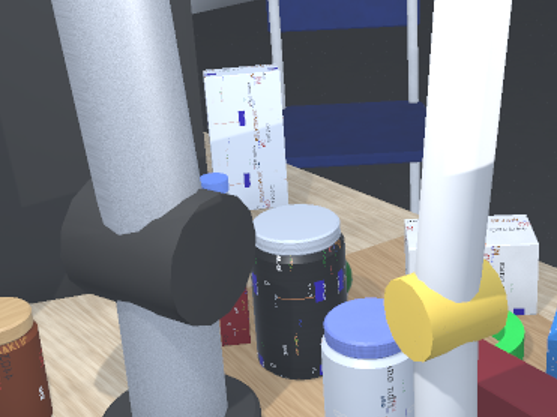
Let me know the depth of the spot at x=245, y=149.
Around 47.8 inches.
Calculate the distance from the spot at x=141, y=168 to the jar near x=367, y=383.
Around 9.4 inches.
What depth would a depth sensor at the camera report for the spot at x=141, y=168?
Around 26.6 inches.
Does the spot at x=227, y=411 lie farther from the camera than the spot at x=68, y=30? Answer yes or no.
Yes.
